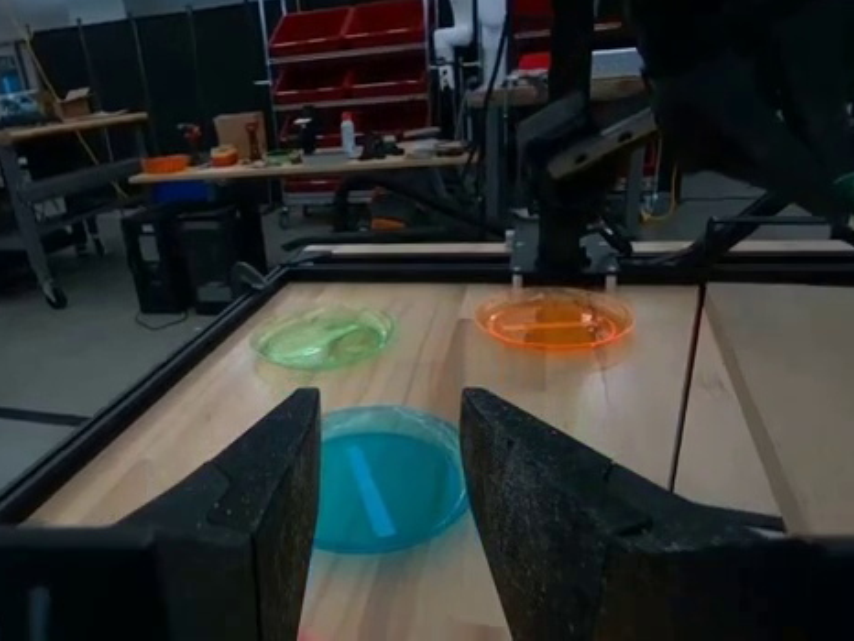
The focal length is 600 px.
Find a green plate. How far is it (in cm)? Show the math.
Pixel: (319, 339)
Edge pixels: (254, 348), (392, 329)
Apparent span = sqrt((392 - 254)^2 + (348 - 329)^2) = 139 px
Actual span ≈ 15.1 cm
Distance = focal length * actual span / apparent span = 600 * 15.1 / 139 = 65.2 cm
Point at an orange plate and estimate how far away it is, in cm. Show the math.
Pixel: (548, 319)
Edge pixels: (477, 319), (631, 319)
Apparent span = 631 - 477 = 154 px
Actual span ≈ 15.8 cm
Distance = focal length * actual span / apparent span = 600 * 15.8 / 154 = 61.6 cm
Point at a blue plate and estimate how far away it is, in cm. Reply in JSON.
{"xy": [393, 500], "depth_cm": 39.1}
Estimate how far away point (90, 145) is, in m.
4.067
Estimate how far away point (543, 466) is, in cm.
7.4
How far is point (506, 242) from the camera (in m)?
0.836
